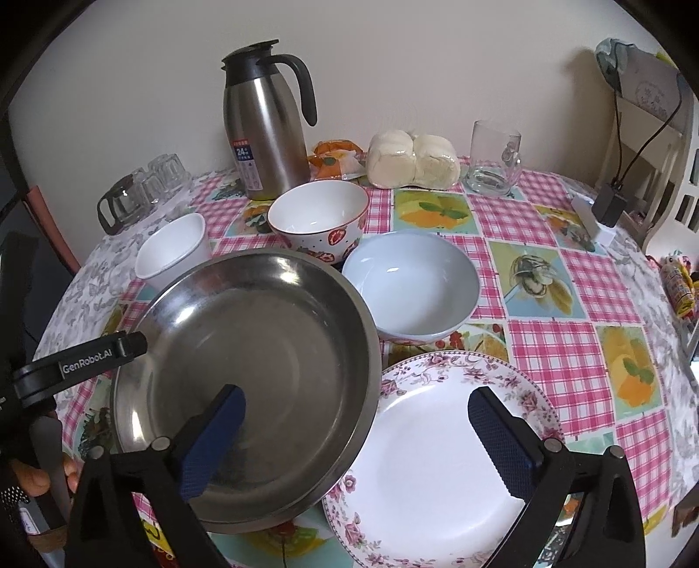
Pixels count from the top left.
Say the depth of the large steel plate @ (244, 363). Report lengths in inches. Tell me briefly.
Answer: The distance from the camera to the large steel plate @ (244, 363) is 8 inches.
Say the depth of the steel thermos jug @ (266, 131). Report lengths in inches. Tell me briefly.
Answer: The distance from the camera to the steel thermos jug @ (266, 131) is 13 inches.
Say the depth of the spot at (506, 267). Report lengths in inches. Tell me briefly.
Answer: The distance from the camera to the spot at (506, 267) is 11 inches.
Say the depth of the strawberry-patterned bowl @ (318, 221). Report lengths in inches. Tell me briefly.
Answer: The distance from the camera to the strawberry-patterned bowl @ (318, 221) is 13 inches.
Say the depth of the pale blue bowl @ (410, 286). Report lengths in inches. Tell me briefly.
Answer: The distance from the camera to the pale blue bowl @ (410, 286) is 10 inches.
Say the depth of the spot at (521, 262). Report lengths in inches. Tell me briefly.
Answer: The distance from the camera to the spot at (521, 262) is 11 inches.
What's the camera depth reading for the spot at (288, 341), in inches? Tell me briefly.
Answer: The spot at (288, 341) sits 8 inches from the camera.
